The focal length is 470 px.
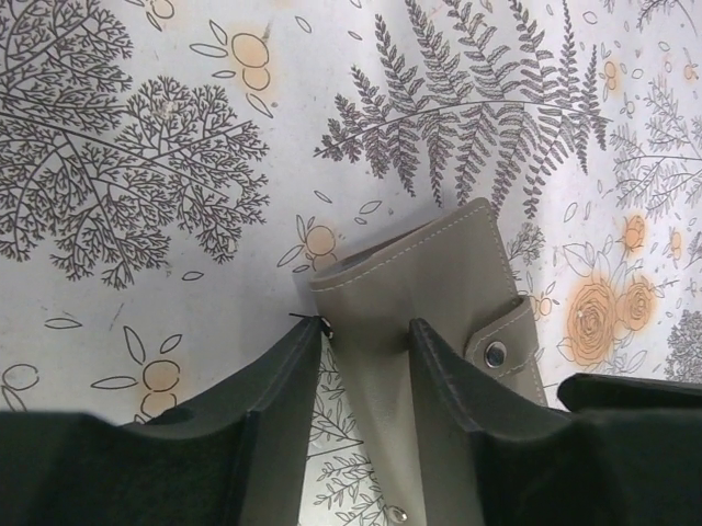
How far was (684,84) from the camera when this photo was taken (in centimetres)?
26.1

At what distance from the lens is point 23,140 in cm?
11.4

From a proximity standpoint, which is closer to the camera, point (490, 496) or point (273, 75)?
point (490, 496)

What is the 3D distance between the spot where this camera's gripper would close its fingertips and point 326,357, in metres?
0.017

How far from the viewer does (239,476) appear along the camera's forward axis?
59mm

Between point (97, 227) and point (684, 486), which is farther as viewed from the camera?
point (97, 227)

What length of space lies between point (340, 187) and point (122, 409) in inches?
3.56

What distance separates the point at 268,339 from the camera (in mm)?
146

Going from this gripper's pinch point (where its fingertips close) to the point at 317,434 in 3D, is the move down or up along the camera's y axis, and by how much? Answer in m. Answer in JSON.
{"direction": "down", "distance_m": 0.036}

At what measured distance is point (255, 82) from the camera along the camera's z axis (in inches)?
5.53

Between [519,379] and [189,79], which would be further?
[519,379]

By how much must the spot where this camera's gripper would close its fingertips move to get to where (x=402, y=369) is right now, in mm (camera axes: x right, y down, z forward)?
(12, 14, 2)

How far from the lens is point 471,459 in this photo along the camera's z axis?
0.196 ft

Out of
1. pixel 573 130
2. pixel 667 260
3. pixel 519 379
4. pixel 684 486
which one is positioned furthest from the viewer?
pixel 667 260

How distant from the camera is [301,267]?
15.0cm

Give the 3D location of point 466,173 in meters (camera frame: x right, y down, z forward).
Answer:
(0.045, -0.035, 0.183)

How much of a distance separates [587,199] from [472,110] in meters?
0.082

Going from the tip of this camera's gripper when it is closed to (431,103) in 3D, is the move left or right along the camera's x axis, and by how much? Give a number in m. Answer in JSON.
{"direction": "right", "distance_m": 0.025}

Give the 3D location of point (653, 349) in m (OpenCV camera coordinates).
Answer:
(0.171, 0.049, 0.257)

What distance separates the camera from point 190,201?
0.436 feet

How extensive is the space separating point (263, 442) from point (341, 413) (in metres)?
0.092

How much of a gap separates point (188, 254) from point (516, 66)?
0.497ft

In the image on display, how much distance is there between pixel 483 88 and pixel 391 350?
0.111 meters

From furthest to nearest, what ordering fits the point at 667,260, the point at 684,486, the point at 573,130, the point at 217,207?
1. the point at 667,260
2. the point at 573,130
3. the point at 217,207
4. the point at 684,486

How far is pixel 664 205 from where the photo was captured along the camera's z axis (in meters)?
0.256

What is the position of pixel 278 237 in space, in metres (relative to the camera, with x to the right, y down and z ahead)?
(-0.022, -0.008, 0.146)

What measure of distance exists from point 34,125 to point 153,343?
0.061 m
